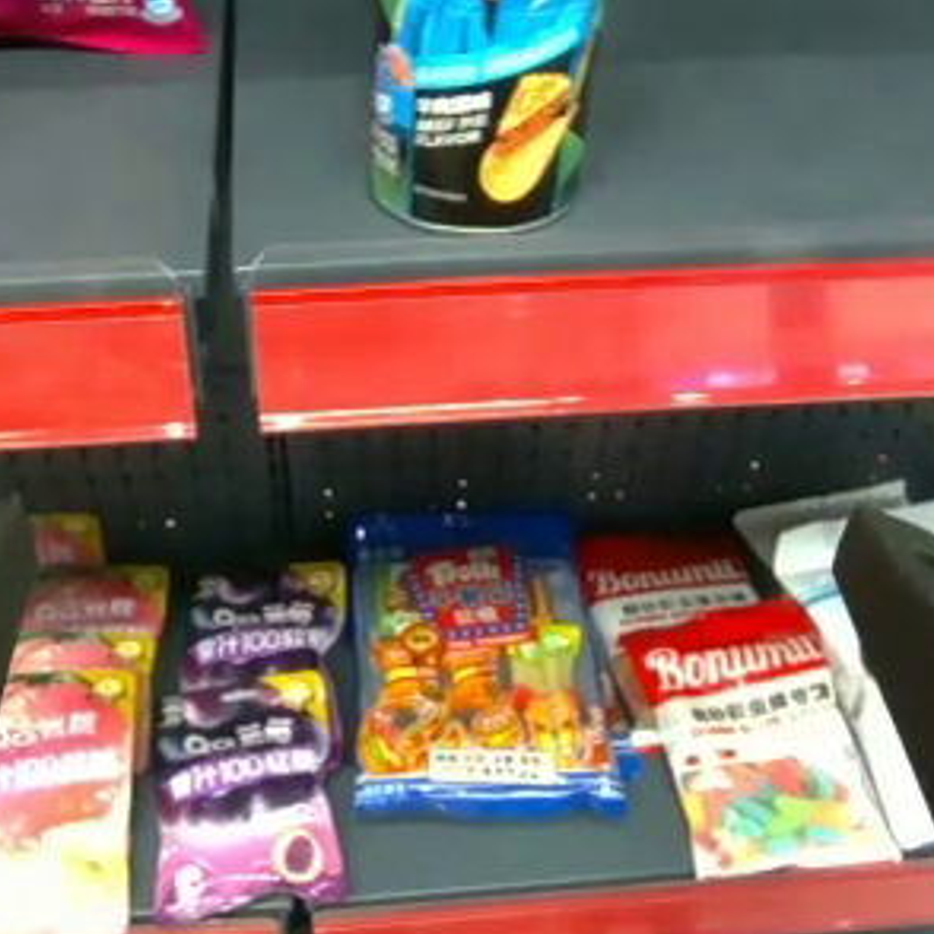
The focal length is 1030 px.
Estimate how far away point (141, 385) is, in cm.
29.1
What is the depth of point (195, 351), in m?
0.290
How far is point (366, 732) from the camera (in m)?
0.631
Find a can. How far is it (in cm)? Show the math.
Location: (481, 58)
Edges: (376, 114), (586, 114)
Span in pixels = 586 - 376 = 210 px
Real span: about 5.9 cm
Distance = focal length * real span / span in pixels = 1030 * 5.9 / 210 = 28.9 cm
